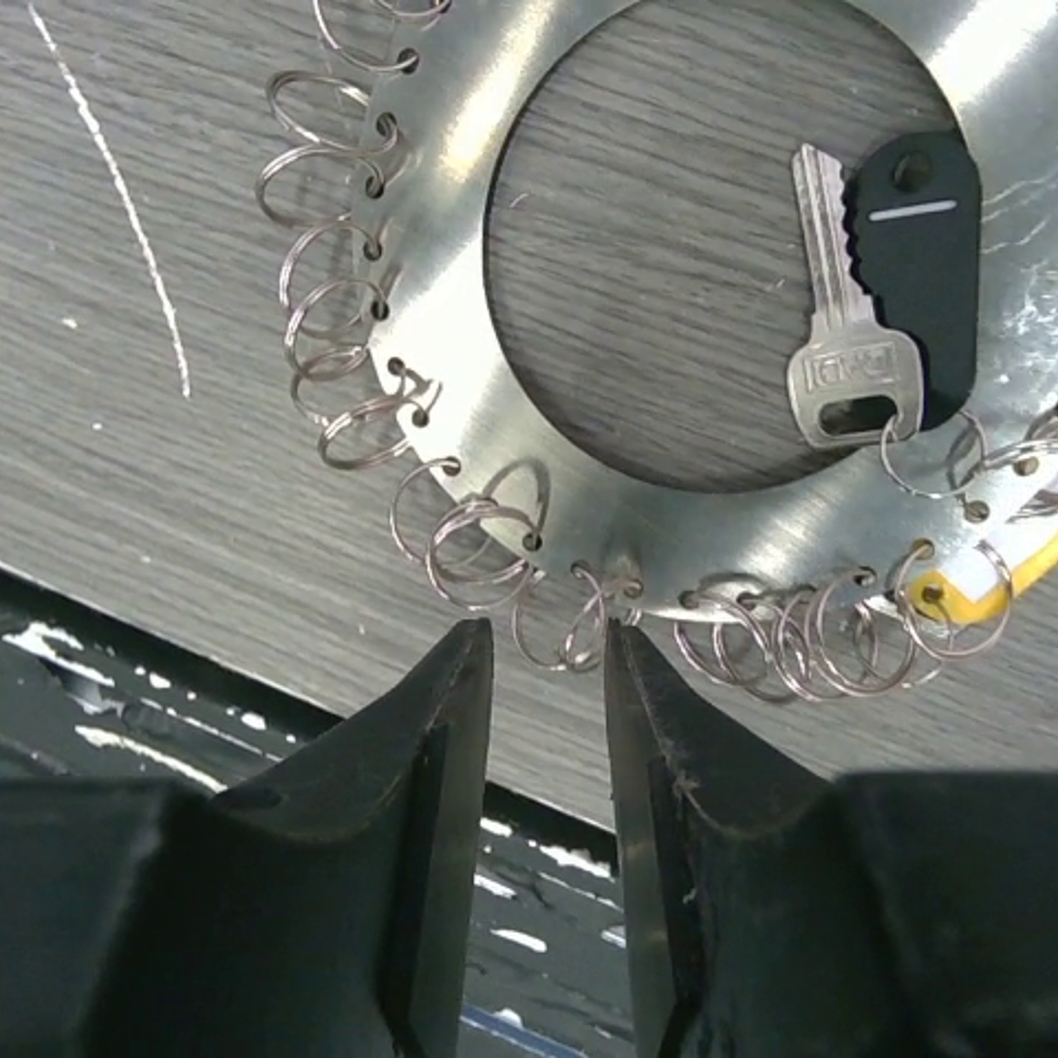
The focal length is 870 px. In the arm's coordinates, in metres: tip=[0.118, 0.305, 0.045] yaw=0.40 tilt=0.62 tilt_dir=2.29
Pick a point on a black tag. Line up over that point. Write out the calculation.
Black tag: at (922, 232)
Where the gripper would land: (585, 577)
Offset right in the image ≈ 0.059 m
Offset up in the image ≈ 0.068 m
Image right, in the arm's axes = (cos(yaw), sin(yaw)) = (cos(0.40), sin(0.40)) = (0.921, 0.389)
Image up, in the arm's axes = (-sin(yaw), cos(yaw)) = (-0.389, 0.921)
Move = offset right * image right + offset up * image up = 0.059 * (0.921, 0.389) + 0.068 * (-0.389, 0.921) = (0.028, 0.086) m
New position = tip + move = (0.118, 0.305) + (0.028, 0.086) = (0.146, 0.391) m
Distance to move = sqrt(0.028^2 + 0.086^2) = 0.090 m
Lined up to begin with (within 0.02 m)? 0.090 >= 0.02, so no
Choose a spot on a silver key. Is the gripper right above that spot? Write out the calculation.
Silver key: at (851, 331)
Where the gripper would land: (585, 577)
Offset right in the image ≈ 0.049 m
Offset up in the image ≈ 0.051 m
Image right, in the arm's axes = (cos(yaw), sin(yaw)) = (cos(0.40), sin(0.40)) = (0.921, 0.389)
Image up, in the arm's axes = (-sin(yaw), cos(yaw)) = (-0.389, 0.921)
Move = offset right * image right + offset up * image up = 0.049 * (0.921, 0.389) + 0.051 * (-0.389, 0.921) = (0.025, 0.066) m
New position = tip + move = (0.118, 0.305) + (0.025, 0.066) = (0.143, 0.371) m
Distance to move = sqrt(0.025^2 + 0.066^2) = 0.071 m
Lined up (within 0.02 m)? 0.071 >= 0.02, so no
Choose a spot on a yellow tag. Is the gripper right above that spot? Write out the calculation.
Yellow tag: at (1034, 532)
Where the gripper would land: (585, 577)
Offset right in the image ≈ 0.085 m
Offset up in the image ≈ 0.015 m
Image right, in the arm's axes = (cos(yaw), sin(yaw)) = (cos(0.40), sin(0.40)) = (0.921, 0.389)
Image up, in the arm's axes = (-sin(yaw), cos(yaw)) = (-0.389, 0.921)
Move = offset right * image right + offset up * image up = 0.085 * (0.921, 0.389) + 0.015 * (-0.389, 0.921) = (0.072, 0.047) m
New position = tip + move = (0.118, 0.305) + (0.072, 0.047) = (0.190, 0.352) m
Distance to move = sqrt(0.072^2 + 0.047^2) = 0.086 m
Lined up (within 0.02 m)? 0.086 >= 0.02, so no
